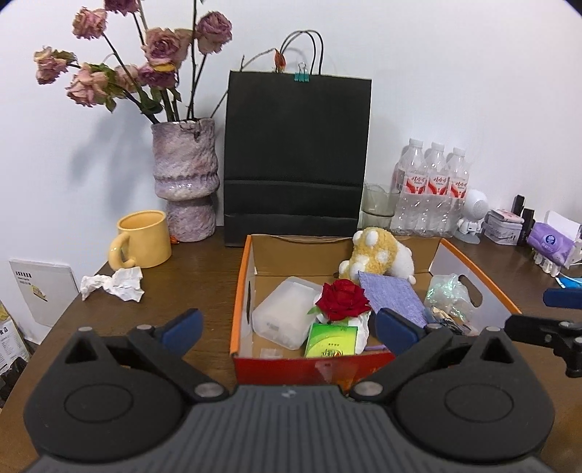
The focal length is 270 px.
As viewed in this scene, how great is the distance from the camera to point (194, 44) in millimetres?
318

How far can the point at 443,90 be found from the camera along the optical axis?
0.50 meters

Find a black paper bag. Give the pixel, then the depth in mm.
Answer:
(295,155), 464 mm

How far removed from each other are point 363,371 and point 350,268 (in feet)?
0.53

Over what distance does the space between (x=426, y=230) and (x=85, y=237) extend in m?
0.94

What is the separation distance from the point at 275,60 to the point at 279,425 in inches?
21.05

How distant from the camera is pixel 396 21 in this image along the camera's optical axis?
0.43 metres

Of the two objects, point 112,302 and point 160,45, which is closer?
point 160,45

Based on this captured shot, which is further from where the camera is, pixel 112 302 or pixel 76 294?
pixel 76 294

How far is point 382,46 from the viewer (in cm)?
45.9

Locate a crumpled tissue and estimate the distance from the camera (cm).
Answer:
(112, 284), 35.8 cm

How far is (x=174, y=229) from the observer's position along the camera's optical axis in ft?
1.70

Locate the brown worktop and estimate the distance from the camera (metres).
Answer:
(188, 275), 0.426 metres

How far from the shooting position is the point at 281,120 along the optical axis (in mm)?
440

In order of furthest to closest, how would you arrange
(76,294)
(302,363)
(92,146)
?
(76,294), (92,146), (302,363)

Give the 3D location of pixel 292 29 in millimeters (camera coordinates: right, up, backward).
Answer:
(7, 455, -444)

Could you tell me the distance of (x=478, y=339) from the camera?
0.07 m

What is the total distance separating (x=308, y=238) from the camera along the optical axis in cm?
41.0

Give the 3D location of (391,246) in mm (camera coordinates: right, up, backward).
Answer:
(144, -3, -364)

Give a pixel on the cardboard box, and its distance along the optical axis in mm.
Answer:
[239,290], 276 mm

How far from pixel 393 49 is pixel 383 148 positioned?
0.798ft
